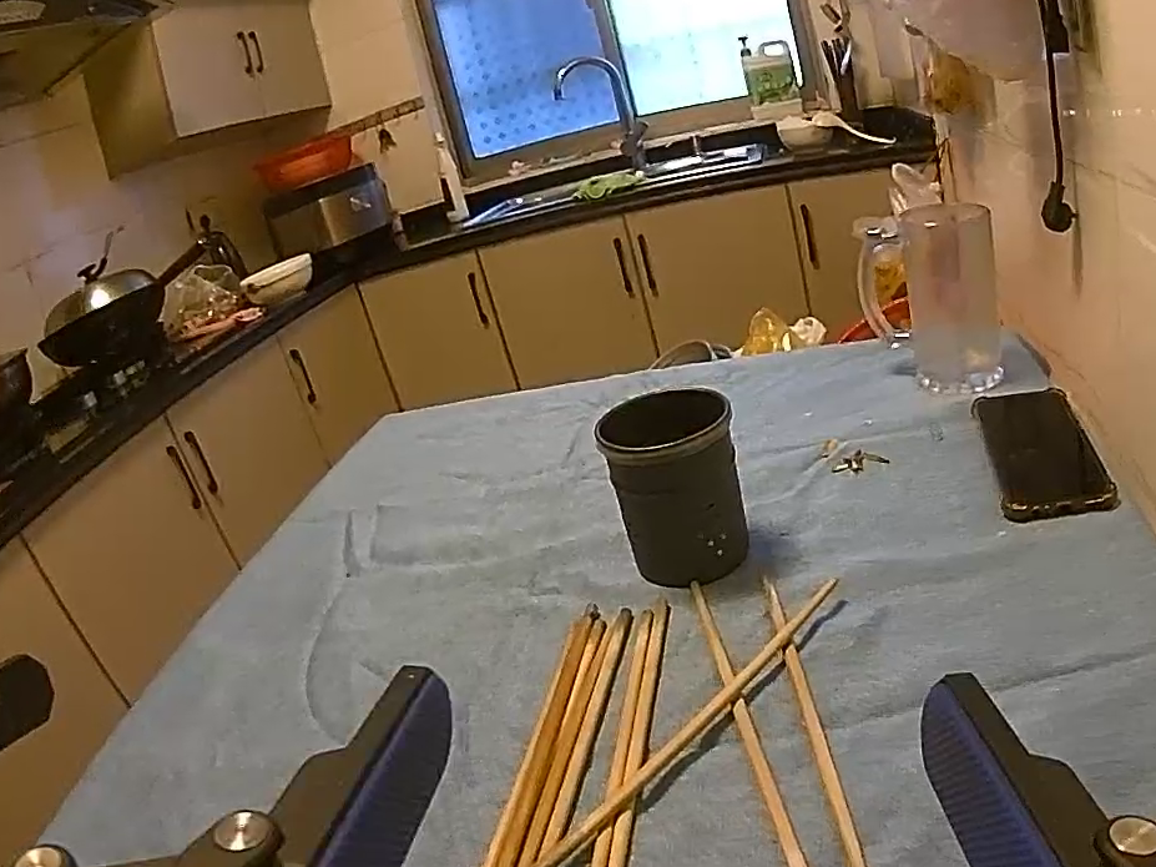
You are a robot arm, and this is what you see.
If tape were laid horizontally from the left edge of the picture, which would it reach using less tape, the dark round holder cup or the black phone?
1: the dark round holder cup
2: the black phone
1: the dark round holder cup
If the photo were rotated 90 degrees counterclockwise, would the black phone appear below or above the dark round holder cup?
1: below
2: above
2: above
